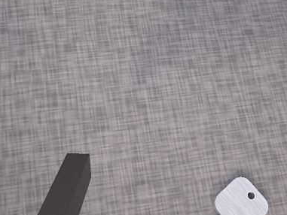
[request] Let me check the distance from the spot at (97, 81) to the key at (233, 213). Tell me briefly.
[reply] 105 mm or so.
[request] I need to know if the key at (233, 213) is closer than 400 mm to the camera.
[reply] yes
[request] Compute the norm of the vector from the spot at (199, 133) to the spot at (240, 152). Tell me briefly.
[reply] Approximately 26 mm.
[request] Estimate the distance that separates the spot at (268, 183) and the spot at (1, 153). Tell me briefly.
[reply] My estimate is 146 mm.
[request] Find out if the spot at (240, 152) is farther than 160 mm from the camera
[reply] yes
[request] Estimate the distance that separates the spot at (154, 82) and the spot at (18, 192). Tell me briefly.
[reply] roughly 95 mm
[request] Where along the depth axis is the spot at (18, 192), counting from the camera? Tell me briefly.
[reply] Looks like 196 mm.
